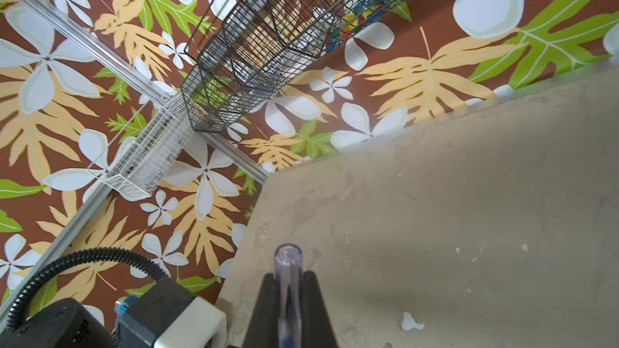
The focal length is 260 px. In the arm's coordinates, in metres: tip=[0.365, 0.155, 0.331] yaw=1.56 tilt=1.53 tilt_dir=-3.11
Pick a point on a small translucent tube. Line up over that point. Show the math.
Small translucent tube: at (287, 260)
Where the gripper would land: below the picture
Gap right in the picture ≈ 0.008 m
Gap up in the picture ≈ 0.003 m
Picture right, in the arm's axes = (cos(yaw), sin(yaw)) = (cos(1.56), sin(1.56)) = (0.011, 1.000)
Picture up, in the arm's axes = (-sin(yaw), cos(yaw)) = (-1.000, 0.011)
Move = gap right × picture right + gap up × picture up = 0.008 × (0.011, 1.000) + 0.003 × (-1.000, 0.011) = (-0.003, 0.008) m
Target = tip + move = (0.365, 0.155) + (-0.003, 0.008) = (0.362, 0.163) m
Length of the move = √((-0.003)² + 0.008²) = 0.009 m
Lined up before moving (within 0.02 m)? 0.009 < 0.02, so yes
